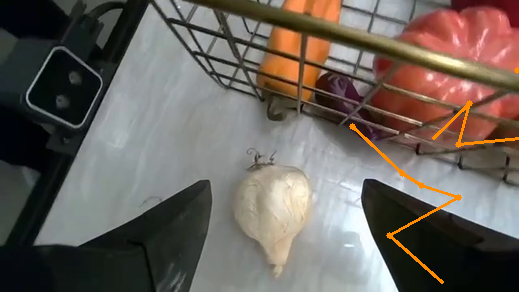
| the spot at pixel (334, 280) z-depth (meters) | 0.163 |
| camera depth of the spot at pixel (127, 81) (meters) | 0.211 |
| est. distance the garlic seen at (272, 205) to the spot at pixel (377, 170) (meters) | 0.090 |
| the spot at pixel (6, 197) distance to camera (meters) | 0.188 |
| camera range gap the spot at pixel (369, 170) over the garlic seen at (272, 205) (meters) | 0.048 |
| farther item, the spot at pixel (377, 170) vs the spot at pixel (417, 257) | spot at pixel (377, 170) |
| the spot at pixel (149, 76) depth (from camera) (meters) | 0.211 |
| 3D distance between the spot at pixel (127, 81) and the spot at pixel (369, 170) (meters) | 0.199 |
